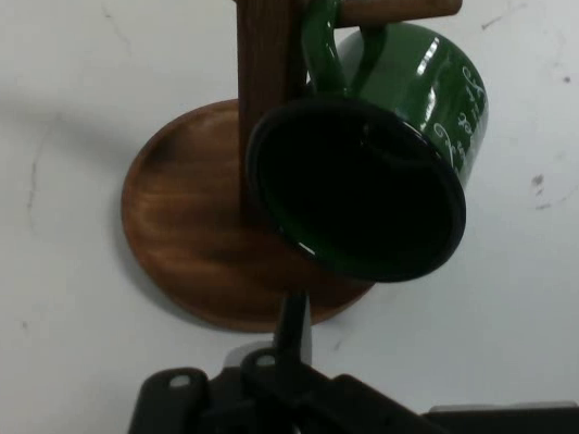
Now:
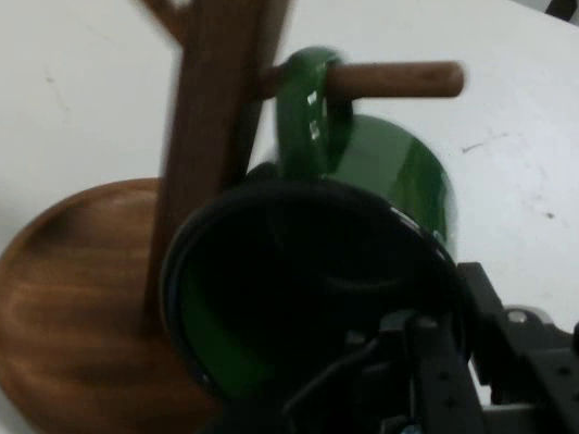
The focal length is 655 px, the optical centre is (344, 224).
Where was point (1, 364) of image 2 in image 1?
[138, 255]
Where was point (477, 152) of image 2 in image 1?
[497, 28]
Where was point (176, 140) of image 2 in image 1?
[245, 74]
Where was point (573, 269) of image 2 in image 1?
out of view
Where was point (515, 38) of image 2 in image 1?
out of view
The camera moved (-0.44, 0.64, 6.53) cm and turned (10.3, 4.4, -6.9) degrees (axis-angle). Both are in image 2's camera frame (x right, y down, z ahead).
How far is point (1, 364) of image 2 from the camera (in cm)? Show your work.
Same point in image 1: (138, 255)
Lens distortion: small
Corrected for the turn = (138, 255) rotated by (-10.3, -4.4, 6.9) degrees = (66, 348)
Disparity in x = 66 − 1 = 65 px
Pixels from centre = 66 − 344 = -278 px
Depth = (focal length × move right − pixels from centre × move ahead) / disparity = (655 × (-0.44) − (-278) × 6.53) / 65 = (-288.2 − (-1815.34)) / 65 = 1527.14 / 65 = 23.5 cm
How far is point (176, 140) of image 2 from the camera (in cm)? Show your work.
Same point in image 1: (245, 74)
Lens distortion: small
Corrected for the turn = (245, 74) rotated by (-10.3, -4.4, 6.9) degrees = (208, 179)
Disparity in y = 179 − 140 = 39 px
Pixels from centre = 179 − 224 = -45 px
Depth = (focal length × move down − pixels from centre × move ahead) / disparity = (655 × 0.64 − (-45) × 6.53) / 39 = (419.2 − (-293.85)) / 39 = 713.05 / 39 = 18.3 cm
